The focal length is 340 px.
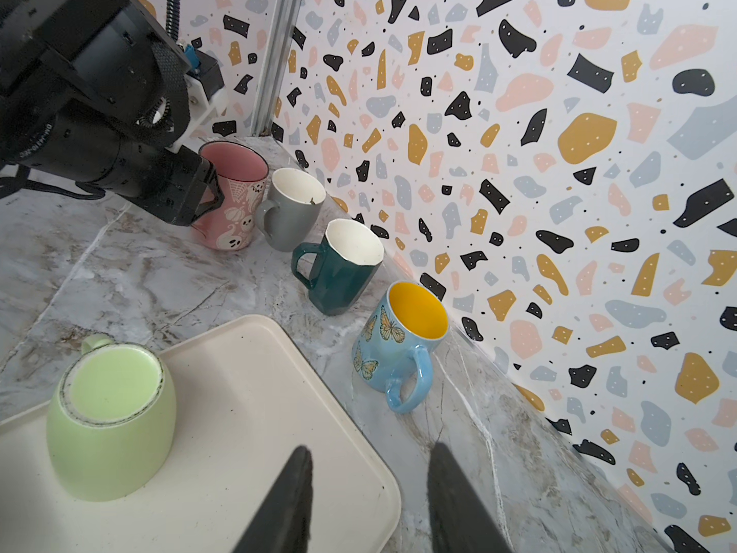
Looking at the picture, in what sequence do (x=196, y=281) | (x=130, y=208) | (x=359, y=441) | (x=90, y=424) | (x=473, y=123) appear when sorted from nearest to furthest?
(x=90, y=424) → (x=359, y=441) → (x=196, y=281) → (x=130, y=208) → (x=473, y=123)

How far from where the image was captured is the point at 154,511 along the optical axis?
0.928 feet

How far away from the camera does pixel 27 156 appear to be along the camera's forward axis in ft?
0.706

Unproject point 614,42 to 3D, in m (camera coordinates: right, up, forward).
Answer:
(0.298, 0.265, 0.407)

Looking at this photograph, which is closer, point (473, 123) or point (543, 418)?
point (473, 123)

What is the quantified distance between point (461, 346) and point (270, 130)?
2.055 feet

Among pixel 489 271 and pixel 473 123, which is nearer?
pixel 473 123

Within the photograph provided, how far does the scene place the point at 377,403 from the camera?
0.441 meters

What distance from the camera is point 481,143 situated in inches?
20.88

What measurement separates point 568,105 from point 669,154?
5.06 inches

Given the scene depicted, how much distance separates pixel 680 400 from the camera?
46.2cm

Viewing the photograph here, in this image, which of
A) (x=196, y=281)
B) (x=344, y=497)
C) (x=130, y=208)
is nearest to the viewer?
(x=344, y=497)

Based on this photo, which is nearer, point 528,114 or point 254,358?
point 254,358

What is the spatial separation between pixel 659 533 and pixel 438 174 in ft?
1.993

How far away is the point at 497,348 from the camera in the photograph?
1.984 ft

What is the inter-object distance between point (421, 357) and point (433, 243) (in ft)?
0.970

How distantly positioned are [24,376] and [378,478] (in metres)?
0.341

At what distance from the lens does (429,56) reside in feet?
1.776

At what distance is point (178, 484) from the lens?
0.301m

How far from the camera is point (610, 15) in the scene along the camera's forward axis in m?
0.401

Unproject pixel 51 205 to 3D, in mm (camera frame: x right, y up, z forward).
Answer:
(-391, 83, 427)

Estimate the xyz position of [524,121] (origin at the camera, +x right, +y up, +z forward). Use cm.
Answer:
(22.5, 20.9, 48.7)

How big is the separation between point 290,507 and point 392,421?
1.257 ft
